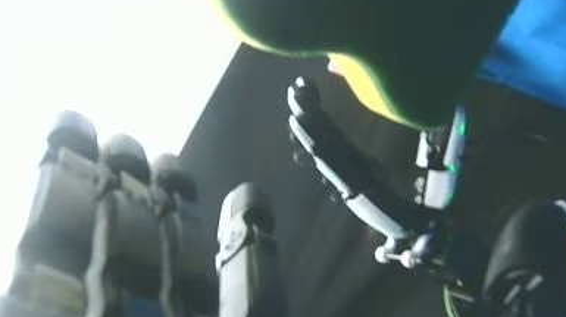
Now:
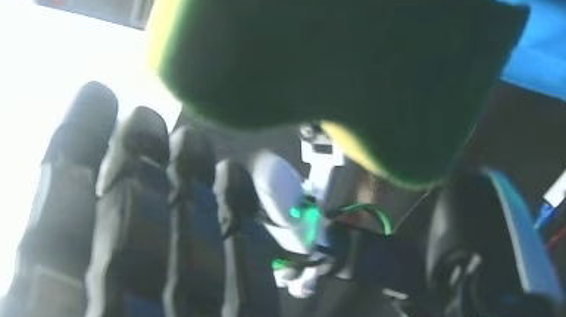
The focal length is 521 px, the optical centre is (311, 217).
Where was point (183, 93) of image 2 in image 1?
[236, 11]
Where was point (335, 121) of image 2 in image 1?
[357, 52]
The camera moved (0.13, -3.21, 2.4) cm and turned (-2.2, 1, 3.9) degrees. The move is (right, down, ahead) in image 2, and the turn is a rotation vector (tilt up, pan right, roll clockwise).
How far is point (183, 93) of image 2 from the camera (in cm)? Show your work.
Match in image 1: (236, 11)
Lens distortion: small
Corrected for the turn = (236, 11) rotated by (2.2, -1, -3.9) degrees = (211, -7)
Parallax in y = -7 − 93 = -100 px
Pixels from centre = -7 − 217 = -224 px
Depth = (focal length × move down − pixels from centre × move ahead) ÷ parallax = (521 × (-3.21) − (-224) × 2.4) ÷ (-100) = (-1672.41 − (-537.6)) ÷ (-100) = -1134.81 ÷ (-100) = 11.3 cm
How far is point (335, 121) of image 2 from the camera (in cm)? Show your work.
Match in image 1: (357, 52)
Lens distortion: small
Corrected for the turn = (357, 52) rotated by (2.2, -1, -3.9) degrees = (336, 27)
Parallax in y = 27 − 121 = -94 px
Pixels from centre = 27 − 217 = -190 px
Depth = (focal length × move down − pixels from centre × move ahead) ÷ parallax = (521 × (-3.21) − (-190) × 2.4) ÷ (-94) = (-1672.41 − (-456)) ÷ (-94) = -1216.41 ÷ (-94) = 12.9 cm
